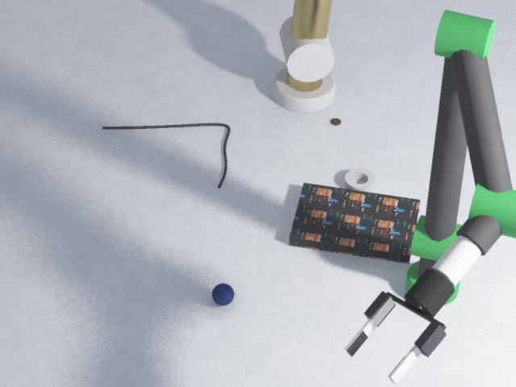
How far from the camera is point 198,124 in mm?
3385

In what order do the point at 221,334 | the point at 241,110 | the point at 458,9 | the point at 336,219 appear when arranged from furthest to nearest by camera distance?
the point at 458,9
the point at 241,110
the point at 336,219
the point at 221,334

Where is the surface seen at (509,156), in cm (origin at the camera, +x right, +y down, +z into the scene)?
(49.2, -7.2, 334.4)

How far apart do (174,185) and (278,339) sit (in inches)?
17.44

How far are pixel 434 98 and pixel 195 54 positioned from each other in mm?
505

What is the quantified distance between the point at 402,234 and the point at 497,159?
0.531 metres

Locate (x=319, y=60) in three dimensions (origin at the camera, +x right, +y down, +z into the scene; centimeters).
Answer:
(12.1, -26.0, 335.5)

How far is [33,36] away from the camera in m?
3.594

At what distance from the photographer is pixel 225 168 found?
3289mm

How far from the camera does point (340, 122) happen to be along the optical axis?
3.406 metres

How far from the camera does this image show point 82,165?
3.292 metres

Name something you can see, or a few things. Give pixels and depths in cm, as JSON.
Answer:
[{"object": "book", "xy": [355, 222], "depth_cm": 315.8}]

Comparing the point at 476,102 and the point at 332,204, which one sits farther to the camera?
the point at 332,204

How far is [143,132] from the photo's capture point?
132.69 inches

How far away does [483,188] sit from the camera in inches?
103.58

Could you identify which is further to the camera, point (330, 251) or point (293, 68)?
point (293, 68)

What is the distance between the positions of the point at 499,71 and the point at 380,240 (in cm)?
60.8

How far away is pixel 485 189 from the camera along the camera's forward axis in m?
2.628
